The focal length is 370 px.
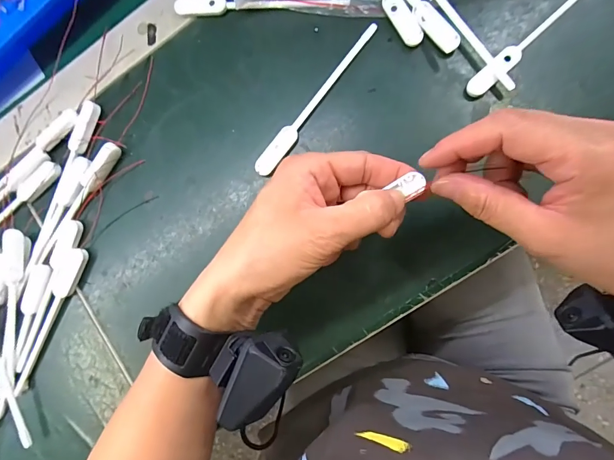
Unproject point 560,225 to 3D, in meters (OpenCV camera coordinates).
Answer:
(0.124, -0.002, 0.184)

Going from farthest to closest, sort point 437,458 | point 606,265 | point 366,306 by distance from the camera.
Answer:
1. point 366,306
2. point 437,458
3. point 606,265

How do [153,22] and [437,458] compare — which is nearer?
[437,458]

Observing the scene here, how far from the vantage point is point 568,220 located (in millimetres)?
182

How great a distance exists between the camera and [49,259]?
318 millimetres

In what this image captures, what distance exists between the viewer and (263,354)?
20.3 cm

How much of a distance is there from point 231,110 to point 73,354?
259mm

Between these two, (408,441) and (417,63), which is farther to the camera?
(417,63)

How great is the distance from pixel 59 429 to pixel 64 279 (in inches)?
5.32

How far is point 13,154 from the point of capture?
0.335 meters

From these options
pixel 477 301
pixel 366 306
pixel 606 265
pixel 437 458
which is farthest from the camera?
pixel 477 301

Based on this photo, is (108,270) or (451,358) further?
(451,358)

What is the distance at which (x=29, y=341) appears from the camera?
319 millimetres

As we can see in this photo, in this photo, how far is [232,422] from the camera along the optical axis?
22.3 centimetres

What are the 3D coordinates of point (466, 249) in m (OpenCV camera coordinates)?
(0.121, 0.015, 0.283)

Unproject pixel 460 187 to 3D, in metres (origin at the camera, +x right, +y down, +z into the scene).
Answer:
(0.083, -0.023, 0.204)

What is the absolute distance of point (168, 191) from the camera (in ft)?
1.044

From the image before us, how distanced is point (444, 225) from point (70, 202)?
1.025 feet

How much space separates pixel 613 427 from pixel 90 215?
120.3cm

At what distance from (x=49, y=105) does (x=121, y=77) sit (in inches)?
2.86

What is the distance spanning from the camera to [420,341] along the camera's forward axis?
45.1cm

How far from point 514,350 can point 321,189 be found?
13.64 inches

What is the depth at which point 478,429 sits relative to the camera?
269 millimetres
